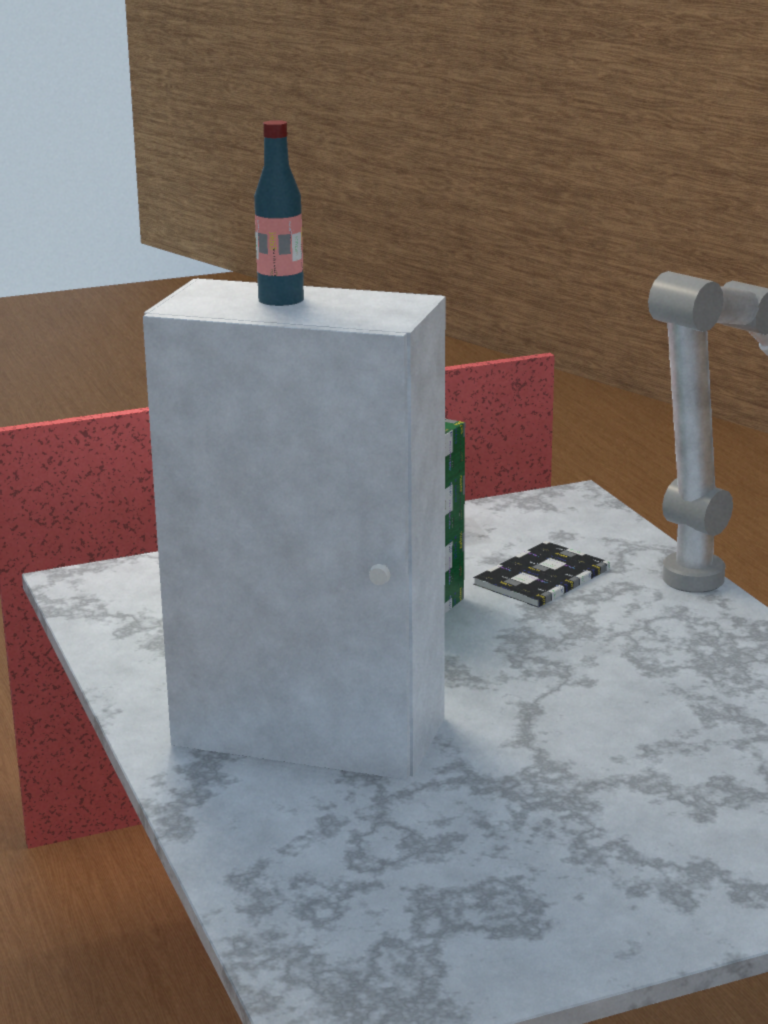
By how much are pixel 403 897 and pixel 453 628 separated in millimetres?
741

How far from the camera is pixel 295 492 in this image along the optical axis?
91.28 inches

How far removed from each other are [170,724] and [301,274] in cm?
66.5

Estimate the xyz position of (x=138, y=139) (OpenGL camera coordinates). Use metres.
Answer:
(-1.063, 1.613, -7.743)

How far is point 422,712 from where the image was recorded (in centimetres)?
246.3

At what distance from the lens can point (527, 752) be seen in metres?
2.50

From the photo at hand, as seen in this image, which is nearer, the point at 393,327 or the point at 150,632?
the point at 393,327

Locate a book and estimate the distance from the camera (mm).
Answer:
[541,573], 3024 mm

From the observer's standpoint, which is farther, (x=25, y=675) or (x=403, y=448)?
(x=25, y=675)

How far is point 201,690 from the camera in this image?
2478 mm

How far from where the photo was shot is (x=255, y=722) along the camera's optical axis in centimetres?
247.2

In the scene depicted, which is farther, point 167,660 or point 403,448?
point 167,660

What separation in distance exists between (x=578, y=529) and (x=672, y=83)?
106.96 inches

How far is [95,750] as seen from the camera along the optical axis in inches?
136.90

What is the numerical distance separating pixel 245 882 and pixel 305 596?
386 millimetres

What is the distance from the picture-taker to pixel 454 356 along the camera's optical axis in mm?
6377

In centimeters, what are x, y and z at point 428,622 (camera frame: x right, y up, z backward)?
(6.1, -15.1, -244.5)

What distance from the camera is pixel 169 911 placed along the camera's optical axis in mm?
3303
